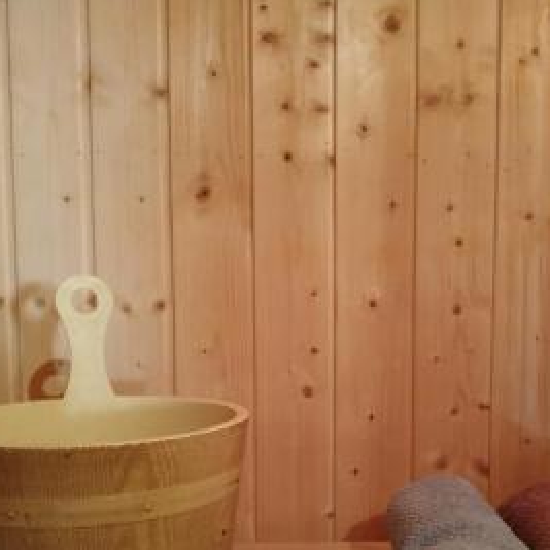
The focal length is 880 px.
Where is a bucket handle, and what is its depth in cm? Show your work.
Location: (85, 338)
Opposite edges: (83, 277), (89, 404)
Size in the image = √((89 - 83)² + (404 - 277)²) = 127 px
Actual size ≈ 12.2 cm
Distance from the camera = focal length · actual size / size in the image = 880 · 12.2 / 127 = 84.5 cm
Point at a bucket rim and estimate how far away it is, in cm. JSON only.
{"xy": [99, 445], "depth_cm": 61.1}
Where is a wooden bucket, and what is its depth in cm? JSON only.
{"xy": [91, 528], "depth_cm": 61.4}
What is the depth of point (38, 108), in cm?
91.8
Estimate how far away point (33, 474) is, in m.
0.607
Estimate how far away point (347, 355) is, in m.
0.959
